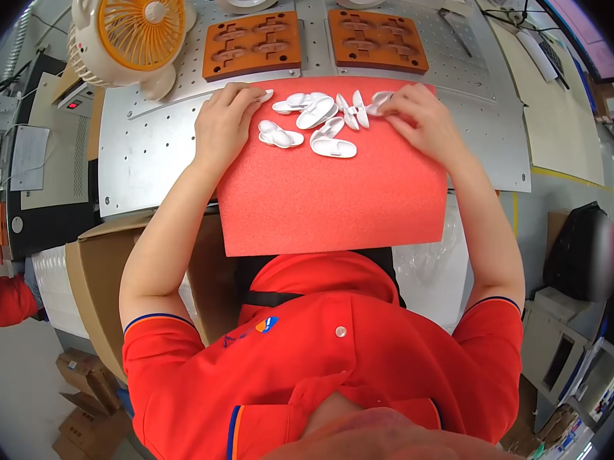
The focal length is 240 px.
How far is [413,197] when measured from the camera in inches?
12.74

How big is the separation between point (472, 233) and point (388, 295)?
17.6cm

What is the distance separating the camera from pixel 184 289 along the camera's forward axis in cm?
43.7

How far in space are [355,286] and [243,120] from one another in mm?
303

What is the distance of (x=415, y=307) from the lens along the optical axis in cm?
62.2

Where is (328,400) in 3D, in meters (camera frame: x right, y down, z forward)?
(0.021, 0.153, 0.172)

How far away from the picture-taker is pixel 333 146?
0.300 meters

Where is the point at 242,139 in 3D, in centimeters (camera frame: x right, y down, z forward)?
(-8.4, -12.0, 28.9)

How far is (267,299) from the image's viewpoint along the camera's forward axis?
384mm

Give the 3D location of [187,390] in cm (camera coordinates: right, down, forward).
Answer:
(-10.4, 13.9, 15.3)

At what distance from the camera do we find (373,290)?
37.4 centimetres

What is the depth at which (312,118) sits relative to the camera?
11.41 inches

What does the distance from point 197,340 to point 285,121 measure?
309 mm

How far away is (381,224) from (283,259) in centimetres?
19.7

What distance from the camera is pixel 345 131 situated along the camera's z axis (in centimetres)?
30.7

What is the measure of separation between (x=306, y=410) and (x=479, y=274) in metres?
0.294

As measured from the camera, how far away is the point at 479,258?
26.9 cm
